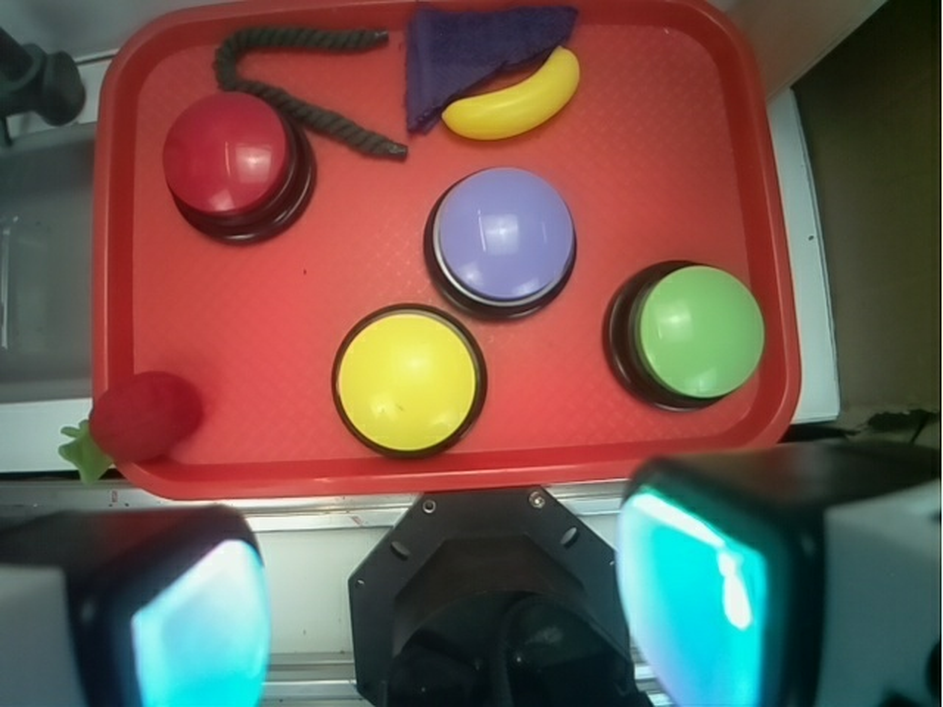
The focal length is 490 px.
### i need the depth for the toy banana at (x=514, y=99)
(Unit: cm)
28.3

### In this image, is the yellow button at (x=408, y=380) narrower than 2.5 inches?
No.

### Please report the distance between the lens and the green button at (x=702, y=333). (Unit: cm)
25.8

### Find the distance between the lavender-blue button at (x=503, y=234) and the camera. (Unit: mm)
266

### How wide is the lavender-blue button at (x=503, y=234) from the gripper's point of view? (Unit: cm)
7.9

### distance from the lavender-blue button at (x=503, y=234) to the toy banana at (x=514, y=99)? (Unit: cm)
8.8

